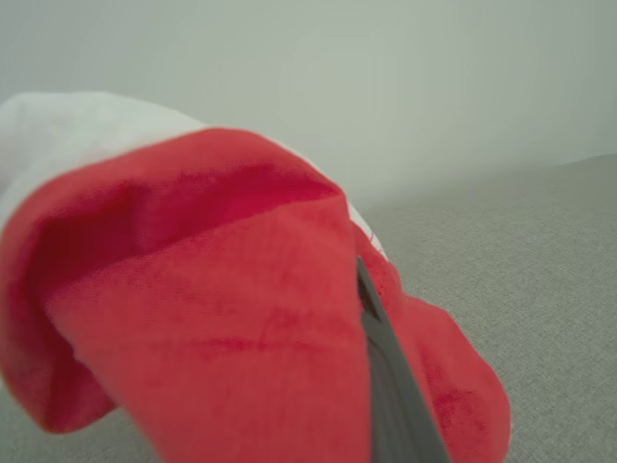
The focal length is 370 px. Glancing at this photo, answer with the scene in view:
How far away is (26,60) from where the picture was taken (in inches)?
12.18

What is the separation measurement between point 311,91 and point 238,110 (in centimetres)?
9.0

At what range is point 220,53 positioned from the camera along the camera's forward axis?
38.0 centimetres

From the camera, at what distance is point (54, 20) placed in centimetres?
30.2

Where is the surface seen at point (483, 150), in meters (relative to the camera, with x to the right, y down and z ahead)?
(0.299, -0.138, 0.626)

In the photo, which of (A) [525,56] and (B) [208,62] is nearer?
(B) [208,62]

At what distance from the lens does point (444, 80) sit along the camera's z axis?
511mm

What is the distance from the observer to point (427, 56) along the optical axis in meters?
0.480

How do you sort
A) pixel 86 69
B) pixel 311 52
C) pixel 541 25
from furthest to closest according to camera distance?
pixel 541 25, pixel 311 52, pixel 86 69

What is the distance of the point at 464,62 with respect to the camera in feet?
1.667

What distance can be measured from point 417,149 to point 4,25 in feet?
1.623

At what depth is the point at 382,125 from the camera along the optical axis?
515 millimetres

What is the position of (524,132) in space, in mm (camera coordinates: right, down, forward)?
(383, -175, 643)

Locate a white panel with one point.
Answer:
(75,131)

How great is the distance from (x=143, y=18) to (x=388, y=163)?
1.195 ft

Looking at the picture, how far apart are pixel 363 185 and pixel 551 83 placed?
14.49 inches

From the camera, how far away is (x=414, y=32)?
17.81 inches

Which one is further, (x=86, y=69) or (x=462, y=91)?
(x=462, y=91)
